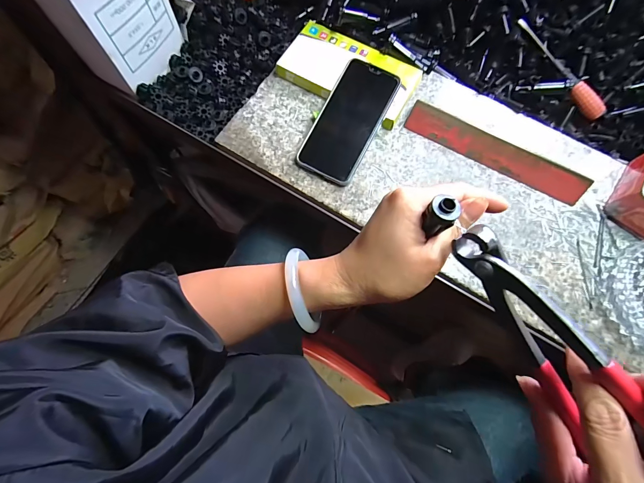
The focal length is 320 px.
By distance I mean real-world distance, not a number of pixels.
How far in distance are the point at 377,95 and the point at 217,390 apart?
0.37m

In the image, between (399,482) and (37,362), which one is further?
(399,482)

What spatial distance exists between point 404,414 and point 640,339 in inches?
11.78

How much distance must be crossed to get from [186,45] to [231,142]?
192 mm

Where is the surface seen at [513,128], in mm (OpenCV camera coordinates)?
(259, -153, 429)

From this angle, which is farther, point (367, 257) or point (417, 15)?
point (417, 15)

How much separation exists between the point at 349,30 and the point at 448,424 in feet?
1.92

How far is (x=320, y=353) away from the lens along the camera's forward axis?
2.108 feet

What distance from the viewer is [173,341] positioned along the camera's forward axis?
0.23 metres

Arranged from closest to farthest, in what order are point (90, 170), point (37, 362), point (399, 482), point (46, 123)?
1. point (37, 362)
2. point (399, 482)
3. point (46, 123)
4. point (90, 170)

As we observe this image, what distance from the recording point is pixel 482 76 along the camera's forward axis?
1.505ft

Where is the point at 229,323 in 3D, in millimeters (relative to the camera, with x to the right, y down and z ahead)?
(-75, 66, 254)

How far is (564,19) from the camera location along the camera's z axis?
17.32 inches

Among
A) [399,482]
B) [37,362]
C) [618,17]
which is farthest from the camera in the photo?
[618,17]

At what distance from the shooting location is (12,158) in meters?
0.75

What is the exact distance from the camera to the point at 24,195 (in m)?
0.94

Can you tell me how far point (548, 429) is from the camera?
192 millimetres

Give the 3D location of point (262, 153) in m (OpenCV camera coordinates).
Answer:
(-0.076, -0.114, 0.409)

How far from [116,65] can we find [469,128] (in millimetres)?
448

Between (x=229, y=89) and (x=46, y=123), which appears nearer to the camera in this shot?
(x=229, y=89)

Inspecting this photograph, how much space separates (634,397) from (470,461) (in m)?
0.36

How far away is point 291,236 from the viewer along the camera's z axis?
53.2 cm

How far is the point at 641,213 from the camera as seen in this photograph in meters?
0.37
